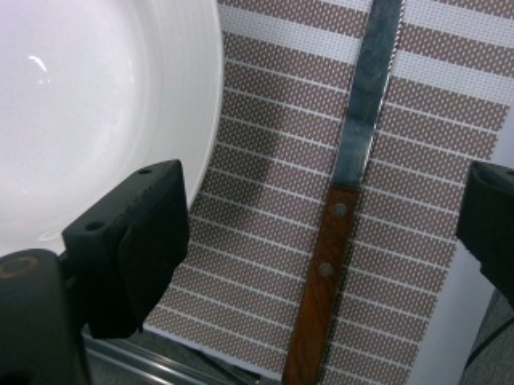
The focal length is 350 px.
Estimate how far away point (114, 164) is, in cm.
16.9
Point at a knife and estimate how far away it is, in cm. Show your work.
Location: (368, 84)
Edge pixels: (330, 189), (358, 195)
Size in the image = √((358 − 330)² + (195 − 189)²) = 29 px
Real size ≈ 1.3 cm
Depth = focal length × real size ÷ size in the image = 350 × 1.3 ÷ 29 = 15.7 cm
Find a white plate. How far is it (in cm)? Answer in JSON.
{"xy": [92, 74], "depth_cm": 16.8}
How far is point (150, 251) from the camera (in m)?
0.080
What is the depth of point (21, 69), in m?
0.173
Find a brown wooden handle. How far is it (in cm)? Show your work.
Location: (312, 324)
Edge pixels: (305, 283), (336, 290)
Size in the image = √((336 − 305)² + (290 − 283)²) = 32 px
Real size ≈ 1.5 cm
Depth = focal length × real size ÷ size in the image = 350 × 1.5 ÷ 32 = 16.4 cm
